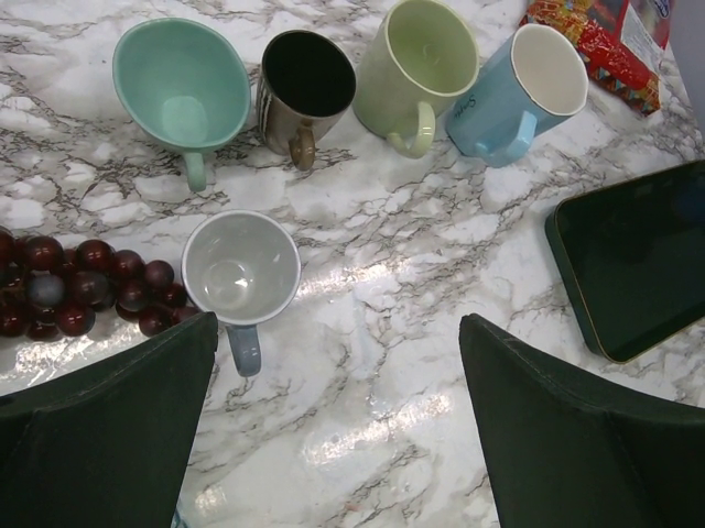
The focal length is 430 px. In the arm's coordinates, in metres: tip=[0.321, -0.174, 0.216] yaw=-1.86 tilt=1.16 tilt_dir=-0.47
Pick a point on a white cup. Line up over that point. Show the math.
White cup: at (240, 263)
Spot straight below the gripper: (265, 348)
Offset right in the picture ≈ -0.012 m
Offset up in the picture ≈ 0.067 m
Picture right, in the arm's axes = (cos(yaw), sin(yaw)) = (cos(-1.86), sin(-1.86)) = (-0.285, -0.958)
Picture up, in the arm's axes = (-sin(yaw), cos(yaw)) = (0.958, -0.285)
Move = offset right × picture right + offset up × picture up = -0.012 × (-0.285, -0.958) + 0.067 × (0.958, -0.285) = (0.068, -0.008) m
Goal = tip + move = (0.321, -0.174) + (0.068, -0.008) = (0.389, -0.182) m
Length of the move = √(0.068² + (-0.008)²) = 0.068 m
Lined up to begin with (within 0.02 m)? 0.068 ≥ 0.02, so no
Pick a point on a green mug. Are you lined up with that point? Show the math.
Green mug: at (420, 63)
Spot straight below the gripper: (265, 348)
Offset right in the picture ≈ 0.134 m
Offset up in the picture ≈ 0.265 m
Picture right, in the arm's axes = (cos(yaw), sin(yaw)) = (cos(-1.86), sin(-1.86)) = (-0.285, -0.958)
Picture up, in the arm's axes = (-sin(yaw), cos(yaw)) = (0.958, -0.285)
Move = offset right × picture right + offset up × picture up = 0.134 × (-0.285, -0.958) + 0.265 × (0.958, -0.285) = (0.216, -0.204) m
Goal = tip + move = (0.321, -0.174) + (0.216, -0.204) = (0.537, -0.378) m
Length of the move = √(0.216² + (-0.204)²) = 0.297 m
Lined up (within 0.02 m)? 0.297 ≥ 0.02, so no
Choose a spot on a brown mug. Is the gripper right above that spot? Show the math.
Brown mug: at (306, 76)
Spot straight below the gripper: (265, 348)
Offset right in the picture ≈ 0.022 m
Offset up in the picture ≈ 0.207 m
Picture right, in the arm's axes = (cos(yaw), sin(yaw)) = (cos(-1.86), sin(-1.86)) = (-0.285, -0.958)
Picture up, in the arm's axes = (-sin(yaw), cos(yaw)) = (0.958, -0.285)
Move = offset right × picture right + offset up × picture up = 0.022 × (-0.285, -0.958) + 0.207 × (0.958, -0.285) = (0.192, -0.080) m
Goal = tip + move = (0.321, -0.174) + (0.192, -0.080) = (0.513, -0.254) m
Length of the move = √(0.192² + (-0.080)²) = 0.208 m
Lined up (within 0.02 m)? 0.208 ≥ 0.02, so no
